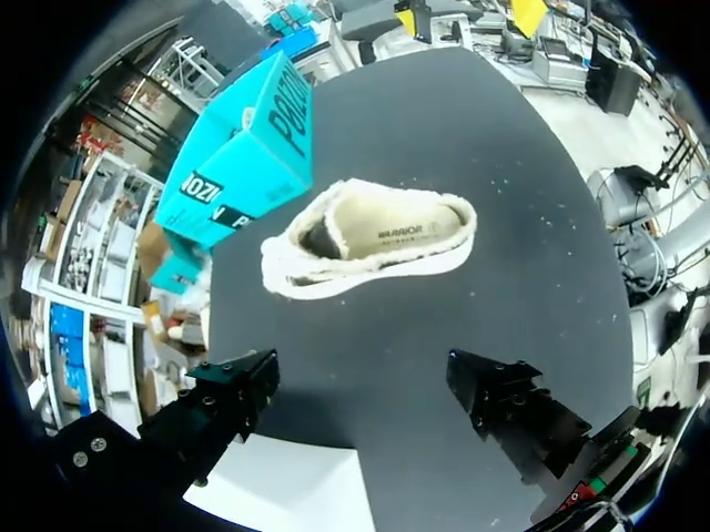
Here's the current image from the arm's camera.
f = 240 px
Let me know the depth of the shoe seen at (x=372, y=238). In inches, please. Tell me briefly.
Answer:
From where the picture was taken, the shoe seen at (x=372, y=238) is about 10.5 in away.
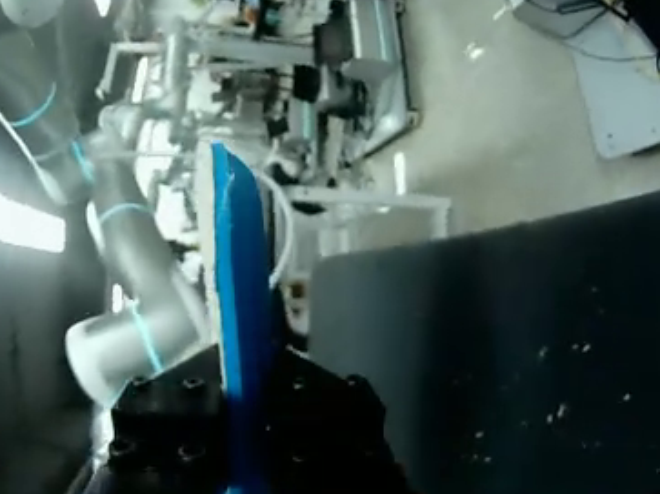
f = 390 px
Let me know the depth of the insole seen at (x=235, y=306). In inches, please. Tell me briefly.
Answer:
From where the picture was taken, the insole seen at (x=235, y=306) is about 3.5 in away.
